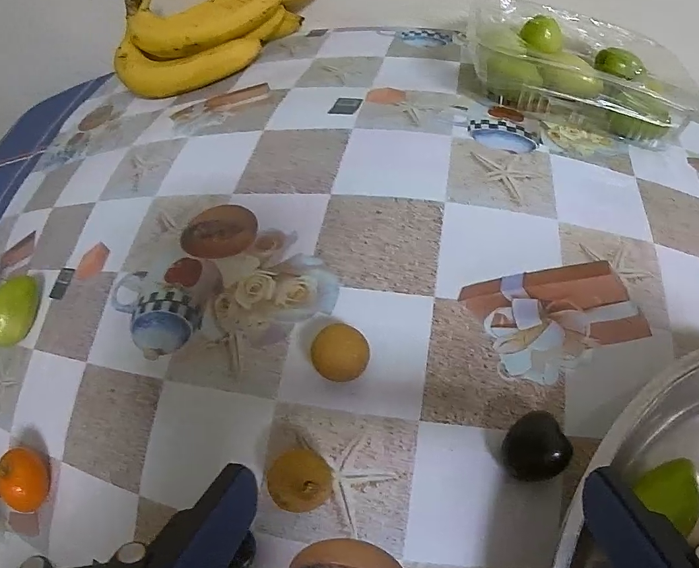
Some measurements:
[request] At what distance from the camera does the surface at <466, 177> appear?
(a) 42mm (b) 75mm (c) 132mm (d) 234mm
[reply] d
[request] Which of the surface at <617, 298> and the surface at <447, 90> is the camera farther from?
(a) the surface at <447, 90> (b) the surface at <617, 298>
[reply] a
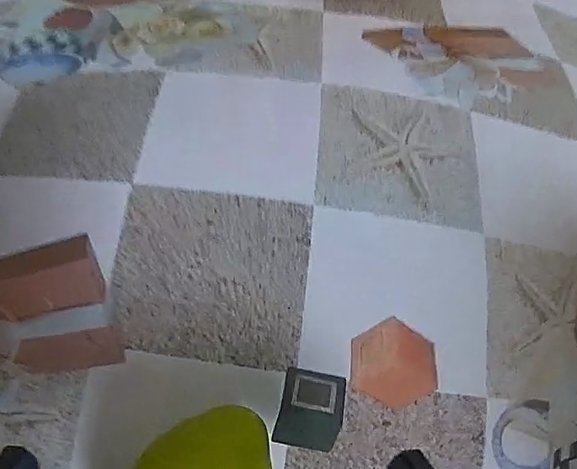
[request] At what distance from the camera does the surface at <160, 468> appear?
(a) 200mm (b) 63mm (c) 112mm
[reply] c
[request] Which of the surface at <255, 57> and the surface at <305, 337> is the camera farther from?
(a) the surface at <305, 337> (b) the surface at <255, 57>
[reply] b
